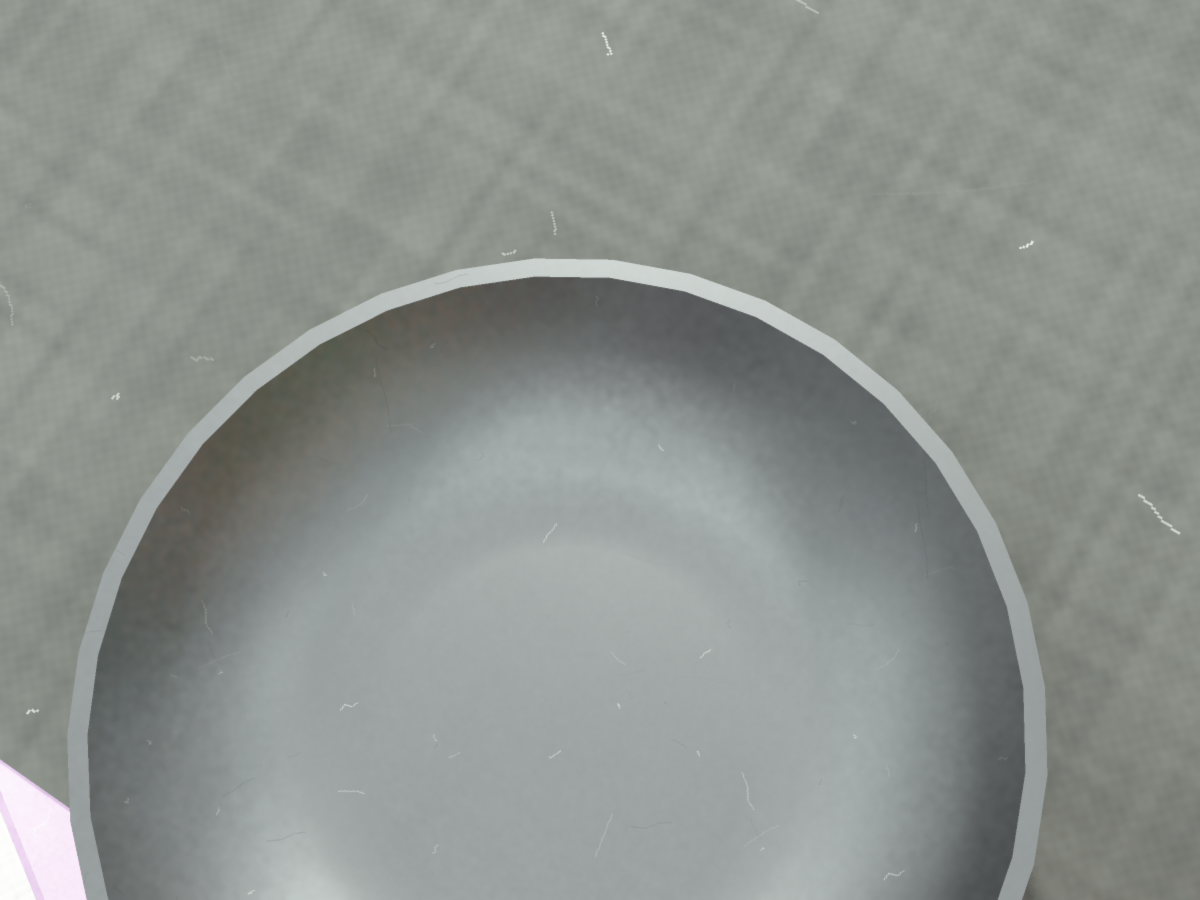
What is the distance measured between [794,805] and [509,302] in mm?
89

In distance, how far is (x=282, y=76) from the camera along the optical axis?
11.97 inches

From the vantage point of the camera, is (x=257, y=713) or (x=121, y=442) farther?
(x=121, y=442)

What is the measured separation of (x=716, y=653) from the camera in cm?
26.4

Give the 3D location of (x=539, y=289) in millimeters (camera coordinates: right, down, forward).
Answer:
(-9, -25, 262)

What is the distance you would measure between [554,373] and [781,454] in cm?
3.8

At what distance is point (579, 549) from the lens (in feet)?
0.888

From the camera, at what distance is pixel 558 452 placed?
273mm

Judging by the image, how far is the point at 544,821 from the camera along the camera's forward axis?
259 millimetres

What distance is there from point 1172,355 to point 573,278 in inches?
3.95

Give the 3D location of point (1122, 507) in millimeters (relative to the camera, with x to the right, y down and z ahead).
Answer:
(84, 9, 271)

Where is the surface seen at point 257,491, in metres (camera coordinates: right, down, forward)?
(-0.054, 0.007, 0.264)

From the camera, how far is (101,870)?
0.239 m

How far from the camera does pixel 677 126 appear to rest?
0.970 feet

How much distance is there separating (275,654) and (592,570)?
0.170 feet

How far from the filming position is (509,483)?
0.274 meters

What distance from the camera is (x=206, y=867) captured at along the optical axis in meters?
0.251

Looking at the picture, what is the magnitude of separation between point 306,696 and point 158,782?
0.087 ft

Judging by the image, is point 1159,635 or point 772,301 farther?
point 772,301

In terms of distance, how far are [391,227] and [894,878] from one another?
13.7 cm

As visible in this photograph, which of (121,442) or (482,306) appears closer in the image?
(482,306)
